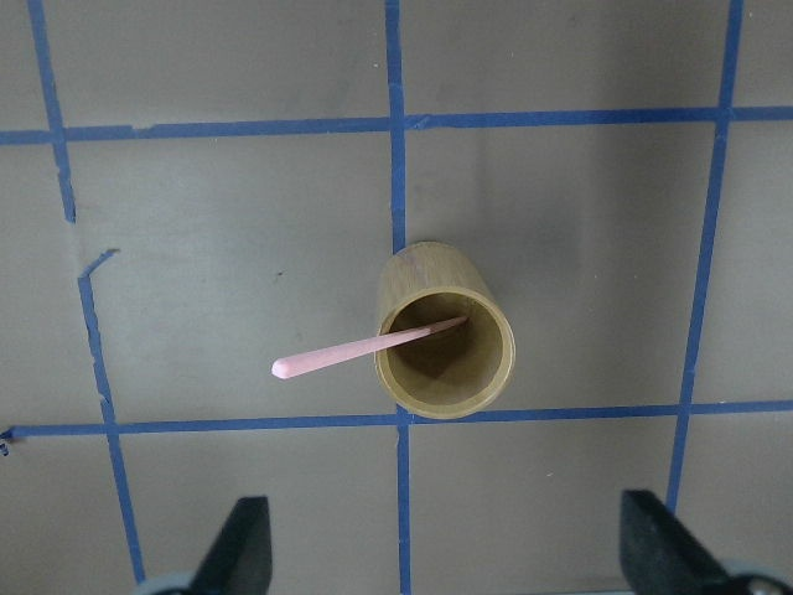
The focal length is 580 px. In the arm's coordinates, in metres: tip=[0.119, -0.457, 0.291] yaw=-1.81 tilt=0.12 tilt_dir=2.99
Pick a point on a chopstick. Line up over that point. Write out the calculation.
Chopstick: at (358, 350)
Spot straight below the gripper: (410, 284)
Error right in the image ≈ -0.030 m
Error up in the image ≈ 0.002 m
Image right, in the arm's axes = (cos(yaw), sin(yaw)) = (cos(-1.81), sin(-1.81)) = (-0.237, -0.972)
Image up, in the arm's axes = (-sin(yaw), cos(yaw)) = (0.972, -0.237)
Move = error right · image right + error up · image up = -0.030 · (-0.237, -0.972) + 0.002 · (0.972, -0.237) = (0.009, 0.029) m
Target = tip + move = (0.119, -0.457) + (0.009, 0.029) = (0.128, -0.428) m
Length of the move = √(0.009² + 0.029²) = 0.030 m
Lined up to begin with (within 0.02 m)? 0.030 ≥ 0.02, so no
